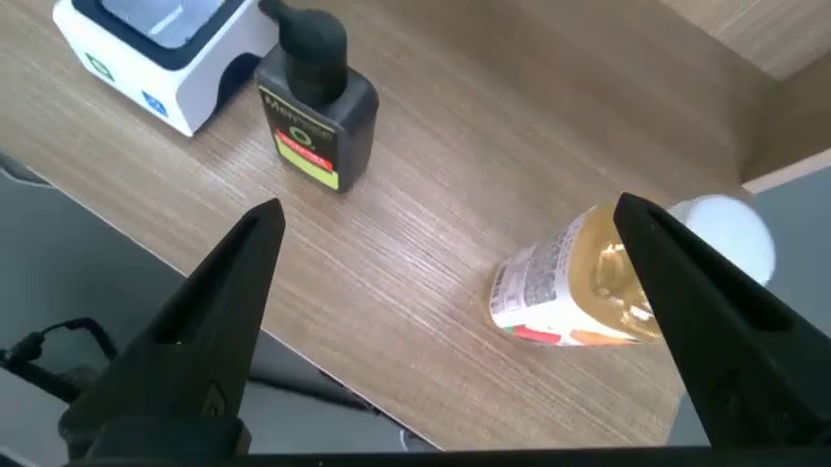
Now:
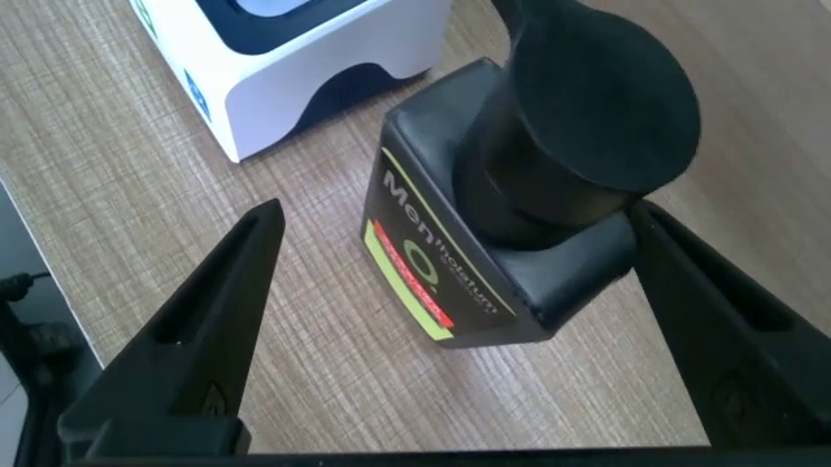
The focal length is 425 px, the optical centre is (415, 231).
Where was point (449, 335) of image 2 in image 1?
[336, 174]
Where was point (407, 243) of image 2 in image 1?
[291, 129]
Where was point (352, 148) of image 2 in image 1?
[254, 106]
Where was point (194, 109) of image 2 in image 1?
[153, 116]
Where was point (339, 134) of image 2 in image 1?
[244, 102]
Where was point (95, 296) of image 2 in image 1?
[146, 232]
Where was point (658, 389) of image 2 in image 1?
[473, 177]
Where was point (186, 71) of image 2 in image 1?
[143, 91]
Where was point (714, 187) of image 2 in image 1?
[471, 56]
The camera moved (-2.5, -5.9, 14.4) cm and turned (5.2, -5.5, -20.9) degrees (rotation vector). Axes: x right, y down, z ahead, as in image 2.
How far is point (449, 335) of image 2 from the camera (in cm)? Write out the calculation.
Same point in image 1: (336, 174)
Lens distortion: small
Without the rotation = (336, 174) rotated by (-5.2, 5.5, 20.9) degrees = (395, 196)
Shift in y = 196 - 335 = -139 px
Pixels from centre = 196 - 231 = -35 px
Depth = (focal length * move down - pixels from centre * move ahead) / shift = (425 * (-5.9) - (-35) * 14.4) / (-139) = (-2507.5 - (-504)) / (-139) = -2003.5 / (-139) = 14.4 cm
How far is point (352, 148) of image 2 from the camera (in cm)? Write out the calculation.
Same point in image 1: (254, 106)
Lens distortion: small
Without the rotation = (254, 106) rotated by (-5.2, 5.5, 20.9) degrees = (347, 110)
Shift in y = 110 - 148 = -38 px
Pixels from centre = 110 - 231 = -121 px
Depth = (focal length * move down - pixels from centre * move ahead) / shift = (425 * (-5.9) - (-121) * 14.4) / (-38) = (-2507.5 - (-1742.4)) / (-38) = -765.1 / (-38) = 20.1 cm
